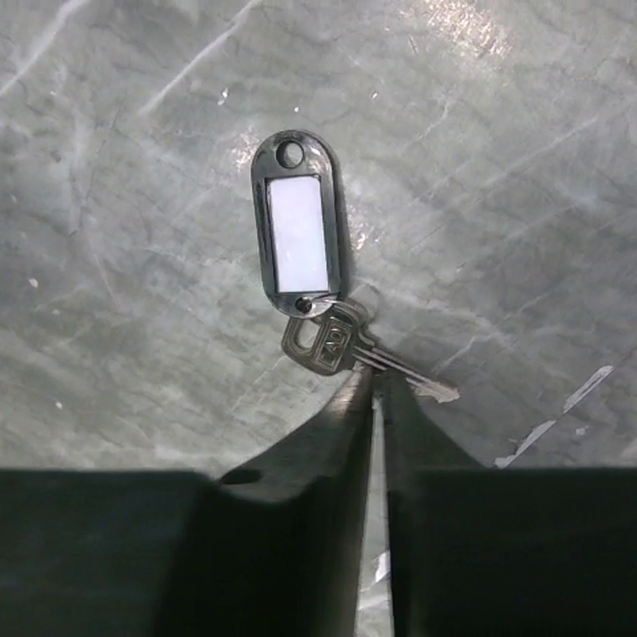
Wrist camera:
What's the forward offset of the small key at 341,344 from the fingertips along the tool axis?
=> 8 millimeters
